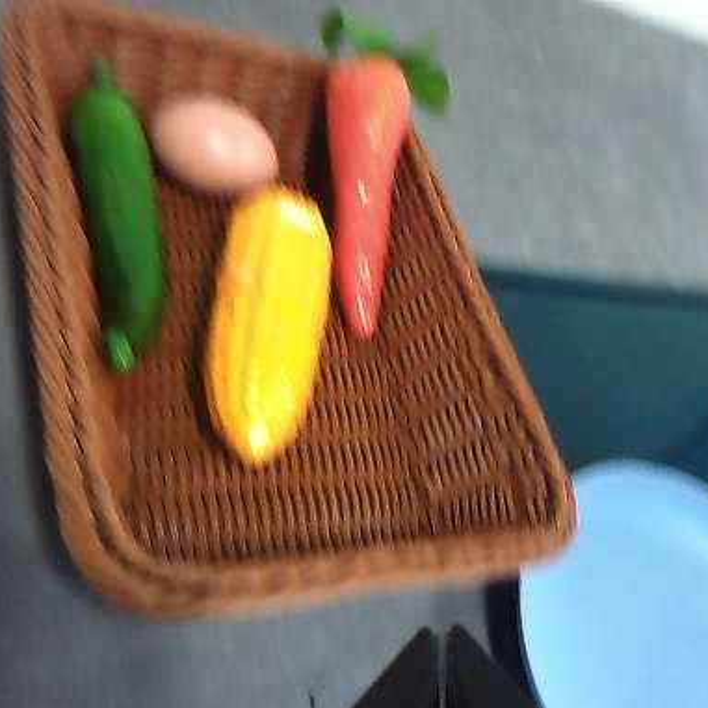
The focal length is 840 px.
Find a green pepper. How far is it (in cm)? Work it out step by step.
Position in the image: (114, 162)
Endpoints: (88, 219), (156, 208)
Apparent span = √((156 - 88)² + (219 - 208)²) = 69 px
Real span ≈ 2.7 cm
Depth = focal length × real span / apparent span = 840 × 2.7 / 69 = 32.9 cm
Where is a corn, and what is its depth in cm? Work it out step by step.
Position in the image: (274, 268)
Endpoints: (213, 317), (323, 334)
Apparent span = √((323 - 213)² + (334 - 317)²) = 111 px
Real span ≈ 4.5 cm
Depth = focal length × real span / apparent span = 840 × 4.5 / 111 = 34.1 cm
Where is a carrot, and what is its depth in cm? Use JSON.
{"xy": [374, 88], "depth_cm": 41.9}
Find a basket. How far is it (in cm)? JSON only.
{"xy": [422, 474], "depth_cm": 38.8}
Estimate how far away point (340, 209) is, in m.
0.415
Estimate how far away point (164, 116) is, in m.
0.391
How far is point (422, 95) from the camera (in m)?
0.464
